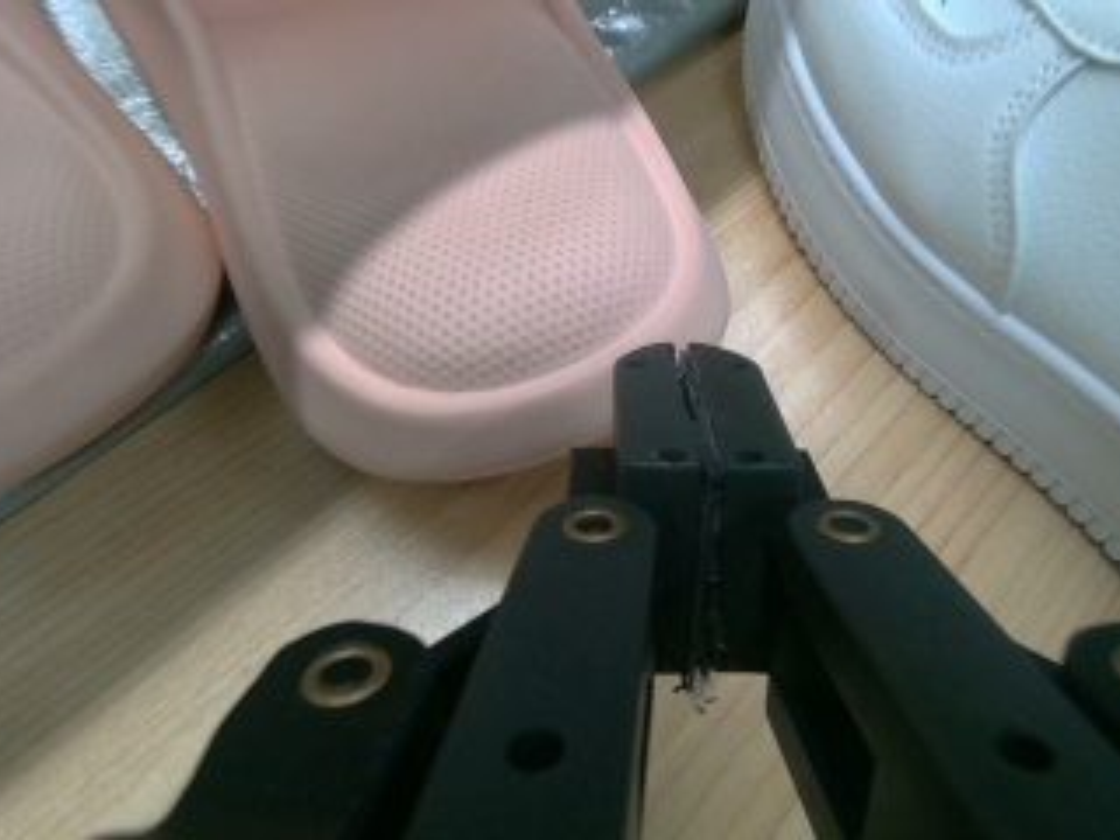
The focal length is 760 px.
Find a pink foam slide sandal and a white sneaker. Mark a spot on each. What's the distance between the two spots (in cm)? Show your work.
Pink foam slide sandal: pixel (467, 250), depth ~ 12.8 cm
White sneaker: pixel (1069, 173), depth ~ 13.5 cm
Difference across the image ~ 10.8 cm
Depth difference = 13.5 - 12.8 = 0.7 cm
Distance = sqrt(difference across the image**2 + depth difference**2) = sqrt(10.8**2 + 0.7**2) = 10.8 cm
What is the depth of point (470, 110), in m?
0.15
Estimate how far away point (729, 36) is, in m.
0.23
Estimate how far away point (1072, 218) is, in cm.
13.5
